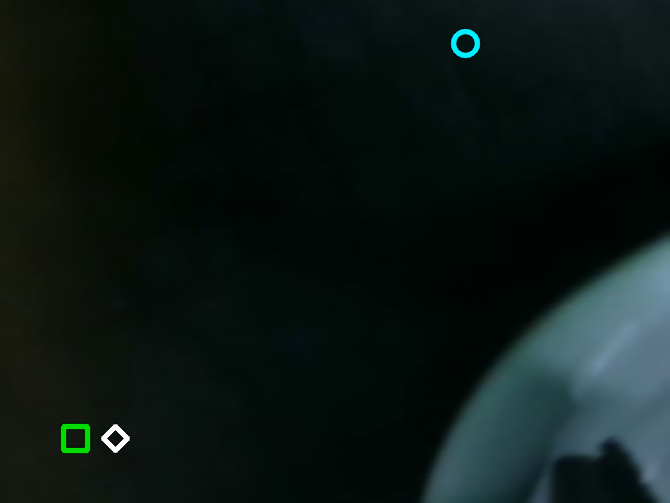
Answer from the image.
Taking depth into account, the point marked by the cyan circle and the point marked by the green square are 81mm apart.
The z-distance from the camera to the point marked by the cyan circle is 137mm.
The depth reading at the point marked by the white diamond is 157mm.
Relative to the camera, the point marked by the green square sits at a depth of 157mm.
